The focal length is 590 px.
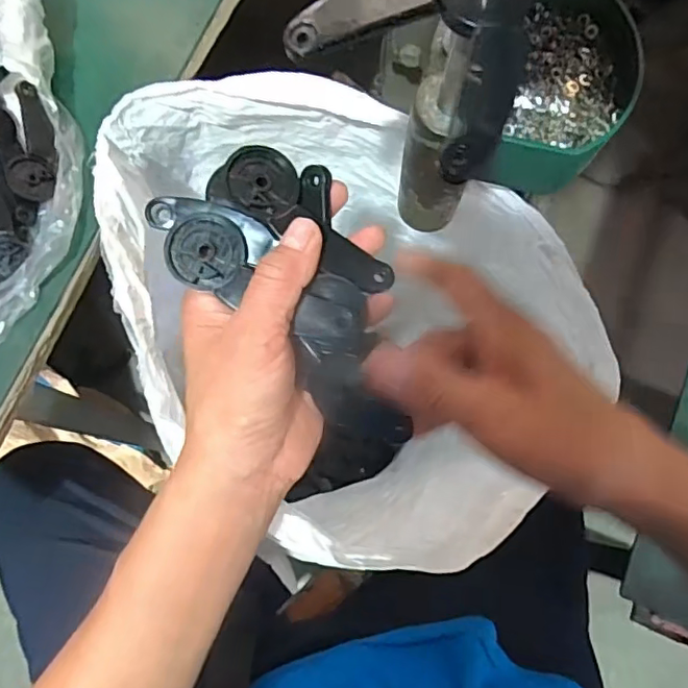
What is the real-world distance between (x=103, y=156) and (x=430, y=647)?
39.7 cm

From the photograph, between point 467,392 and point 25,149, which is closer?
point 467,392

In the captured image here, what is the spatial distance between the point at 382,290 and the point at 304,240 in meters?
0.04

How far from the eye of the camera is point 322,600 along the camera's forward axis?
55.1cm

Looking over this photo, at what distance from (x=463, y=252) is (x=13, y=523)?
47.2cm

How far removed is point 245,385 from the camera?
0.24 m

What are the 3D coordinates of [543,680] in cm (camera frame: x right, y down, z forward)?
(13.3, 22.5, 39.4)

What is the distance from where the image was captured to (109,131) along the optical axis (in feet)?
1.34

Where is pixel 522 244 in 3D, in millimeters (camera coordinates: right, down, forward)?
(138, -77, 454)

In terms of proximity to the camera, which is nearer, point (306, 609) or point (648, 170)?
point (306, 609)

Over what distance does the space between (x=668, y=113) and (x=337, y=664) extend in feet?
3.71

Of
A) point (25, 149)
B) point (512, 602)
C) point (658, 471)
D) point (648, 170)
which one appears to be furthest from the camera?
point (648, 170)

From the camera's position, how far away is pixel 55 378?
0.85 meters

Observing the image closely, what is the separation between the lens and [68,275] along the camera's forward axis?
42.9 centimetres

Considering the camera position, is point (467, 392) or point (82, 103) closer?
point (467, 392)

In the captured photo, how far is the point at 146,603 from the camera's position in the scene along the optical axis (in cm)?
25.1

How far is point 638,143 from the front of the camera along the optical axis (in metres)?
1.13

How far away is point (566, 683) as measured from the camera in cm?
40.4

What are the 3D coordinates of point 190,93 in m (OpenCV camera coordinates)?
(-0.109, -0.178, 0.418)

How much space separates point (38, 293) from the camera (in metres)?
0.42

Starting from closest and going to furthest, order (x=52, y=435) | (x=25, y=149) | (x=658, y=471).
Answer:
(x=658, y=471) < (x=25, y=149) < (x=52, y=435)

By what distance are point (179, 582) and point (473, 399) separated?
0.482 ft

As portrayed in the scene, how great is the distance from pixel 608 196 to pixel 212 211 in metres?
1.11
